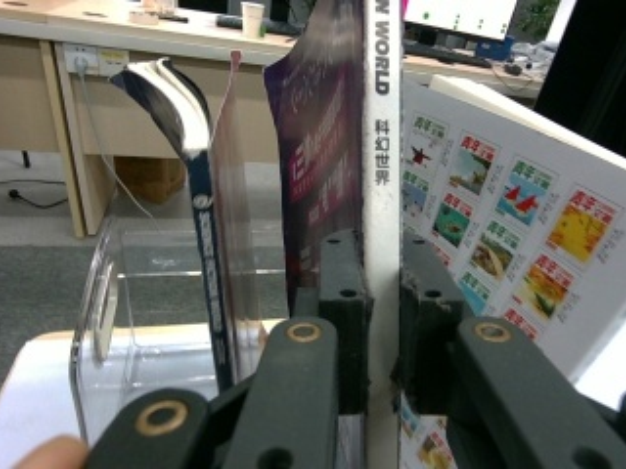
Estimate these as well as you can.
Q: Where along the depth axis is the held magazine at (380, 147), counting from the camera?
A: 84 millimeters
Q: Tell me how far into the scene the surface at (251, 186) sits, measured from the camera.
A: 2135 millimeters
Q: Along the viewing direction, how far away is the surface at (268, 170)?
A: 2324 millimeters
